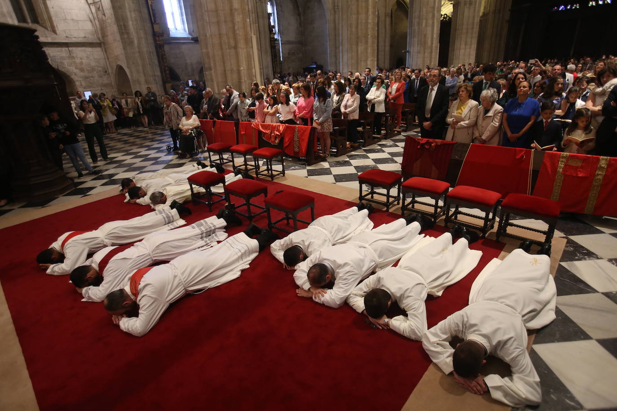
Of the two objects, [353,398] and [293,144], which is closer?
[353,398]

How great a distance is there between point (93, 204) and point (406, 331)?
5884 millimetres

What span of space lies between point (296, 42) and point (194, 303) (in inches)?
1088

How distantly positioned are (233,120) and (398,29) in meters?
25.3

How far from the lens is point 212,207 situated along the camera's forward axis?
546cm

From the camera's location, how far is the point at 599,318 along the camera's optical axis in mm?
2723

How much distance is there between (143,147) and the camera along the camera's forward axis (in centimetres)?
1068

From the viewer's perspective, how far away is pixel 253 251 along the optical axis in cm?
384

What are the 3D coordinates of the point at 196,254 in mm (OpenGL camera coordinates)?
(-1166, -512, -3369)

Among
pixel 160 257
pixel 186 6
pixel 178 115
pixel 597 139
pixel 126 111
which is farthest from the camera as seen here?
pixel 186 6

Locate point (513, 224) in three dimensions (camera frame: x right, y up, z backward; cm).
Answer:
(249, -23, -395)

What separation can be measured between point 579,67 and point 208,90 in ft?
45.5

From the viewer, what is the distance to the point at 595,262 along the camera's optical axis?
343 centimetres

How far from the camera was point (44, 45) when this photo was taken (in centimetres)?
1430

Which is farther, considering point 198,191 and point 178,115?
point 178,115

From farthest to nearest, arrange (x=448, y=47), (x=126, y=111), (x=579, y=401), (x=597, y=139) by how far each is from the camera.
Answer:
(x=448, y=47) > (x=126, y=111) > (x=597, y=139) > (x=579, y=401)

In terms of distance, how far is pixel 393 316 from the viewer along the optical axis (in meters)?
2.89

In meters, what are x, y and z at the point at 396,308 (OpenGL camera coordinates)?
(0.81, -0.95, -2.97)

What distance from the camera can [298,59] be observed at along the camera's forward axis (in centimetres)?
2739

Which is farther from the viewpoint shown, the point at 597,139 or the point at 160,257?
the point at 597,139

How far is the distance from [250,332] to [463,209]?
12.3 feet

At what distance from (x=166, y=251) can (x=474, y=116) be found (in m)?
4.99

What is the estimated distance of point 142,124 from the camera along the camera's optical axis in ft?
51.2
